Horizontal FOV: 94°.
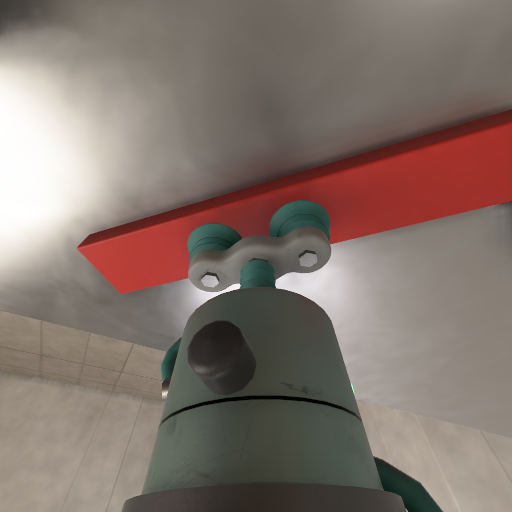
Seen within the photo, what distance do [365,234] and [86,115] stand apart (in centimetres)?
17.9

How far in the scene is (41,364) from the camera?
1980 millimetres

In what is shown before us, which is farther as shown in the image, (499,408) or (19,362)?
(19,362)

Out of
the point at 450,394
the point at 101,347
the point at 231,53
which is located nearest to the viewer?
the point at 231,53

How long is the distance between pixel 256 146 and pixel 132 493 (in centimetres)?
284.6

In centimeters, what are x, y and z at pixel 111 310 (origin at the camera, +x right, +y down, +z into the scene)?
(-14.1, 5.3, 23.3)

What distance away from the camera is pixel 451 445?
4.340 feet

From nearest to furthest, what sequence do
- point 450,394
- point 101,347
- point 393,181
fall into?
point 393,181 < point 450,394 < point 101,347

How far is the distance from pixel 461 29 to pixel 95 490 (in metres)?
2.904

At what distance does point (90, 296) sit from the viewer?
8.66 inches

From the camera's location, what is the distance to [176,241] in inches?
6.32

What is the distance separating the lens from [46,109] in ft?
0.419

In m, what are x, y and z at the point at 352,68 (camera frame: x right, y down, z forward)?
(0.048, -0.093, 0.118)

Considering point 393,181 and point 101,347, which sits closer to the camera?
point 393,181

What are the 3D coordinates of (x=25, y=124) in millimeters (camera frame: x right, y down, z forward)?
(-128, -73, 132)

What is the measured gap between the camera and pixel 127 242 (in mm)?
161

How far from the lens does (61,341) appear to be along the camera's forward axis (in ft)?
5.813

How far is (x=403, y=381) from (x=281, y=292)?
0.377 m

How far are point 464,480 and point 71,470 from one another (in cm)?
263.0

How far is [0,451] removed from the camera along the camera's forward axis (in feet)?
5.731

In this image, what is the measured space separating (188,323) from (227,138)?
0.110 m

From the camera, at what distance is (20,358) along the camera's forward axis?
1.917 m

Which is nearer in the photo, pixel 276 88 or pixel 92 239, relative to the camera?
pixel 276 88
